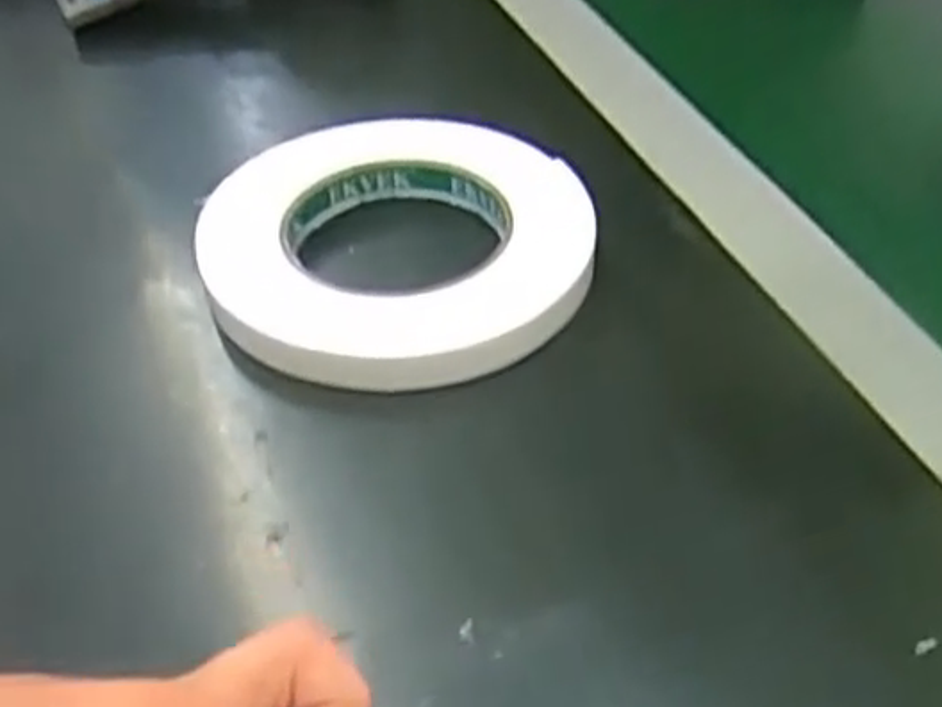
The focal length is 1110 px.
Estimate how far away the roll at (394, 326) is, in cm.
39.3
